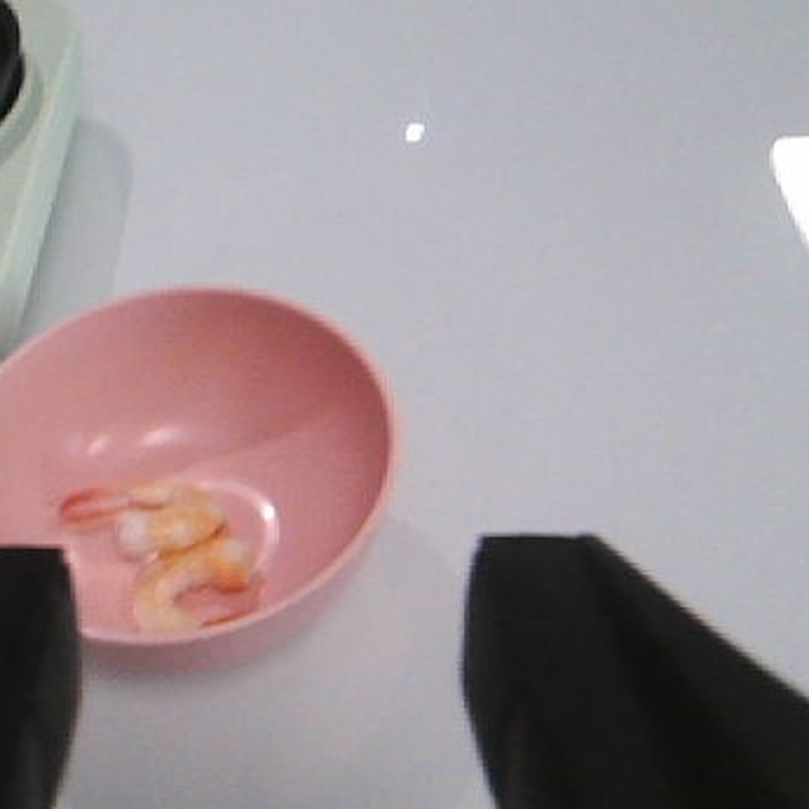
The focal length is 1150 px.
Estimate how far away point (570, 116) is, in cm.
52.9
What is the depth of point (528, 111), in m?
0.535
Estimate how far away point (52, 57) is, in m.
0.499
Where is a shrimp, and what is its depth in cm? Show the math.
Location: (219, 561)
Edges: (134, 611), (252, 565)
Apparent span = sqrt((252 - 134)**2 + (611 - 565)**2) = 127 px
True span ~ 3.8 cm
Distance from the camera = focal length * true span / apparent span = 1150 * 3.8 / 127 = 34.4 cm
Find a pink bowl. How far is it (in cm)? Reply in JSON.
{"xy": [230, 395], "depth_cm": 39.2}
